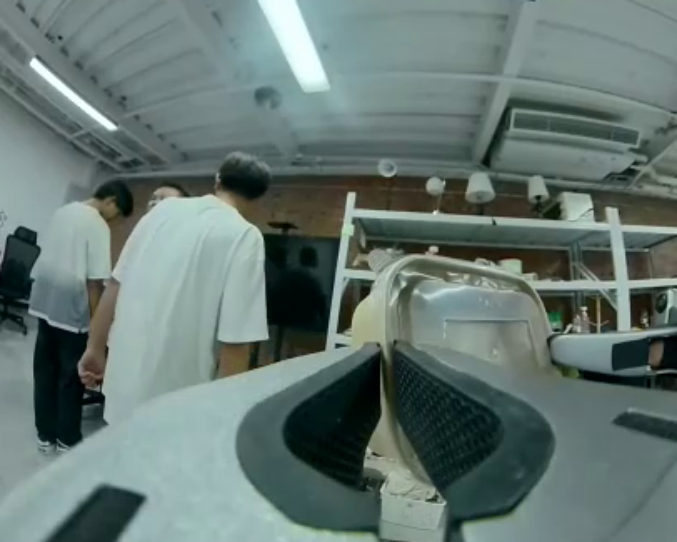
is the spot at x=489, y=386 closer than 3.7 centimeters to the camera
No
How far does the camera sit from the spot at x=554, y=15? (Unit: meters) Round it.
Approx. 0.64 meters
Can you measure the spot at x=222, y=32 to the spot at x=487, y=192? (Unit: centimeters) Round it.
Approx. 222 centimeters
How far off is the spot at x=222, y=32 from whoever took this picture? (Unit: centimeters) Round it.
Approx. 123 centimeters
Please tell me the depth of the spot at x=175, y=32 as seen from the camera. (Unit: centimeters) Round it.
Approx. 123 centimeters
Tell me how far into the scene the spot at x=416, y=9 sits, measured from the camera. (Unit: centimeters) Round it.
Approx. 91 centimeters
